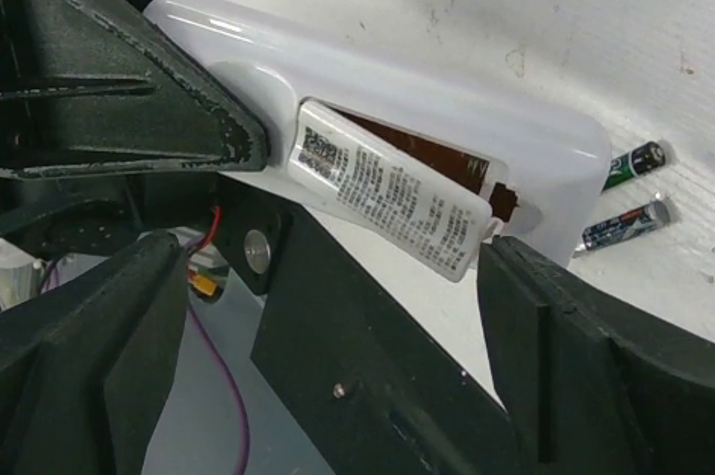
Should the green battery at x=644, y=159 be slid right or left to be centred horizontally, assuming the camera doesn't move?
left

Which side of the green battery is the barcode label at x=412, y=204 on in the image, left or right?
left

Would the gripper's fingertips be past the barcode label after a 4cm push forward? Return a boolean.
true

